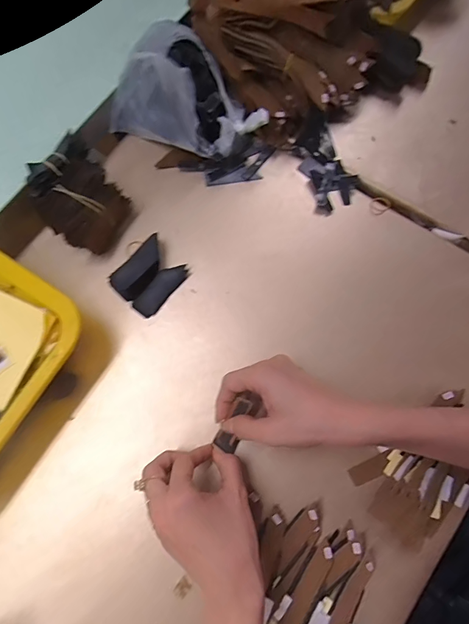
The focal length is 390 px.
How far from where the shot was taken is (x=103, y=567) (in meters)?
0.36

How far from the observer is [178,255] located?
43.3cm

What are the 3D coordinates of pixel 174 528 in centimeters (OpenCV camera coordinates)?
(-4.6, 16.8, 29.9)

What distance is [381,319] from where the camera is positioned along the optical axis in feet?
1.37

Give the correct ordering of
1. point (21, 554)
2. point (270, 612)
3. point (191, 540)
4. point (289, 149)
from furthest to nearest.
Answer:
point (289, 149), point (21, 554), point (270, 612), point (191, 540)

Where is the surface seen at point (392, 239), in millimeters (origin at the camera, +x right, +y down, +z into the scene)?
(171, -78, 418)

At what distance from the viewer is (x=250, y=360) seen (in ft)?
1.33

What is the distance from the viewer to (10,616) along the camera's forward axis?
35.1 centimetres

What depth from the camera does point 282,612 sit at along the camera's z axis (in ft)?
1.08

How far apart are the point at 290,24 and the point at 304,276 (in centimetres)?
25.5

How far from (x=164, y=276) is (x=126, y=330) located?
71mm

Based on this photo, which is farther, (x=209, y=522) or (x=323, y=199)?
(x=323, y=199)

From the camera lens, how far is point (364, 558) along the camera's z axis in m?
0.34

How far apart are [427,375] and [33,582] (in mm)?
430

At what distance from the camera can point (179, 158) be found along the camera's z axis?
1.503 feet

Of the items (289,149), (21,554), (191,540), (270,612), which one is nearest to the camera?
(191,540)

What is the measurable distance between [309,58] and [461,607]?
590mm

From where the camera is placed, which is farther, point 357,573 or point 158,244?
point 158,244

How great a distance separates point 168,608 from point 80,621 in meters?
0.08

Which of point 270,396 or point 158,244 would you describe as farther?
point 158,244

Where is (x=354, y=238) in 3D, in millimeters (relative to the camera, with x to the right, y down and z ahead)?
(133, -81, 426)

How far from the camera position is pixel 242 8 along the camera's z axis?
39.0 centimetres

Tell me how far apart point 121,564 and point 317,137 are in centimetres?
48.7
